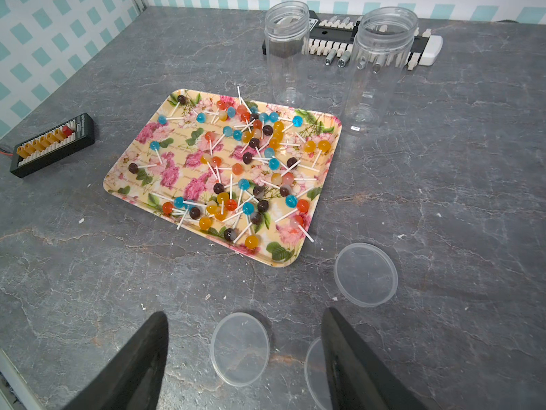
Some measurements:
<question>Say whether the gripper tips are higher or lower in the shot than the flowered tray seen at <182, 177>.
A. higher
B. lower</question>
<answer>B</answer>
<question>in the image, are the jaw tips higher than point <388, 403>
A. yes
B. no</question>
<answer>A</answer>
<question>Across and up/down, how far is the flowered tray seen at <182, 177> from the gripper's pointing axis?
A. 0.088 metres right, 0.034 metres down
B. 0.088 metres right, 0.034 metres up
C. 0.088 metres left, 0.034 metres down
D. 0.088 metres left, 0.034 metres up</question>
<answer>C</answer>
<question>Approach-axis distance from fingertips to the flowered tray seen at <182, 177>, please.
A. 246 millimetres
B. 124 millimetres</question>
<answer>A</answer>
